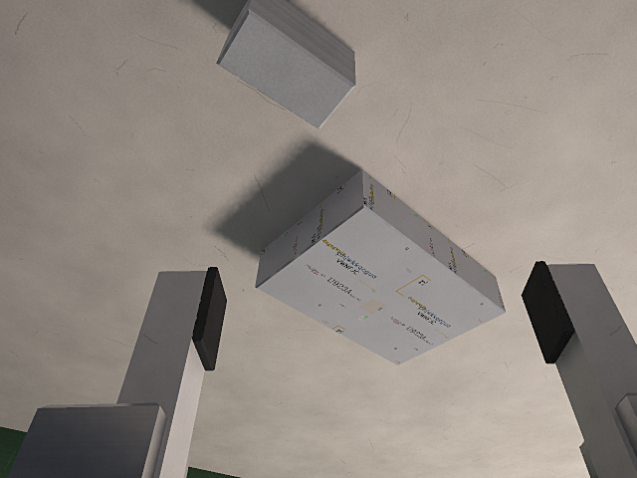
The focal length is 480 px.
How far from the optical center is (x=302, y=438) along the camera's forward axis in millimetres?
446

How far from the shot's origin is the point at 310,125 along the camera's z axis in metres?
0.208

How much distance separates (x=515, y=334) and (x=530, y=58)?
195 millimetres

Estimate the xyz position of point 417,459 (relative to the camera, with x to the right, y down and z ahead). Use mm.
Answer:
(100, 222, 475)

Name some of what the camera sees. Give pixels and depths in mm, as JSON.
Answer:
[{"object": "block", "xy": [290, 59], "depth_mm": 157}, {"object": "box", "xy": [378, 274], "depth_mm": 235}]

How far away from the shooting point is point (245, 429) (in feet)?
1.427

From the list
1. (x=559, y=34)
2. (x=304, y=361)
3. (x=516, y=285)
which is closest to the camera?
(x=559, y=34)

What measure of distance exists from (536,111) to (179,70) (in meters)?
0.149

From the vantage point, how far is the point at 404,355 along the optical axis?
0.287 m

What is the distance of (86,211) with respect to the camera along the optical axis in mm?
250

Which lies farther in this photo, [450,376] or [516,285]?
[450,376]

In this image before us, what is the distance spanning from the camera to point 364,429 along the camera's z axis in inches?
16.85

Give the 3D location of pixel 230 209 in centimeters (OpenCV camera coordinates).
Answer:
(-4.5, -1.5, 24.5)

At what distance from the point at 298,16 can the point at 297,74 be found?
2.4cm

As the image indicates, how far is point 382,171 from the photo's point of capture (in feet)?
0.734

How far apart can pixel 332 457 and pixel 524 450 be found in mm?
186

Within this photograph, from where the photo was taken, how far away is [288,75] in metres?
0.161
